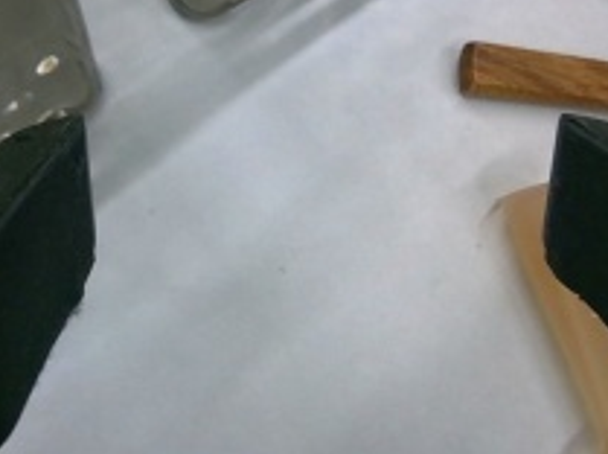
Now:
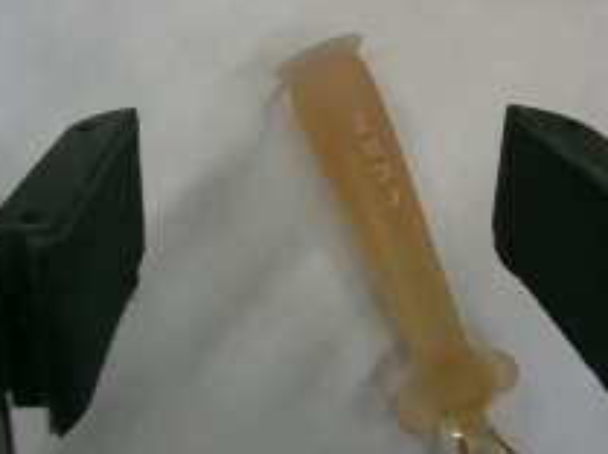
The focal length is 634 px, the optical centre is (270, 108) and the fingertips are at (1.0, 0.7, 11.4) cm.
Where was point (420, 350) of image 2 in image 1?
out of view
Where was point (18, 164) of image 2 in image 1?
[297, 245]
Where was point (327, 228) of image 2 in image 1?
[531, 325]
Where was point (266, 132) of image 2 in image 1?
[482, 241]
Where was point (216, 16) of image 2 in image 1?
[446, 144]
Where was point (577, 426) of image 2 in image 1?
out of view
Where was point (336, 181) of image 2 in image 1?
[543, 289]
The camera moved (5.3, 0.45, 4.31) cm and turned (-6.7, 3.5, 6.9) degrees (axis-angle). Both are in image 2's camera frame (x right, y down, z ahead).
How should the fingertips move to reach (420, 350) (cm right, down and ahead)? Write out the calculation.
In image 1: out of view, so can't triangulate
Depth by eye ≈ 12.6 cm
Right of the camera = (x - centre x) * depth / focal length = (420 - 270) * 12.6 / 634 = 3.0 cm
Down from the camera = (y - centre y) * depth / focal length = (350 - 108) * 12.6 / 634 = 4.8 cm
Offset = (right, down, depth) - fingertips = (3.0, 4.8, 12.6) - (1.0, 0.7, 11.4) = (2.0, 4.1, 1.2) cm
Between the fingers? no
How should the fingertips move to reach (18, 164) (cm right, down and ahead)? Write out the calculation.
In image 1: (297, 245)
Lens distortion: small
With the camera's turn undone = (297, 245) rotated by (6.7, -3.5, -6.9) degrees = (270, 167)
Shift in x = 270 - 18 = 252 px
Pixels from centre = 270 - 270 = 0 px
Depth = (focal length * move right - pixels from centre * move ahead) / shift = (634 * 5.3 - 0 * 4.31) / 252 = (3360.2 - 0) / 252 = 3360.2 / 252 = 13.3 cm
Right of the camera = (x - centre x) * depth / focal length = (18 - 270) * 13.3 / 634 = -5.3 cm
Down from the camera = (y - centre y) * depth / focal length = (164 - 108) * 13.3 / 634 = 1.2 cm
Offset = (right, down, depth) - fingertips = (-5.3, 1.2, 13.3) - (1.0, 0.7, 11.4) = (-6.3, 0.5, 1.9) cm
Between the fingers? no
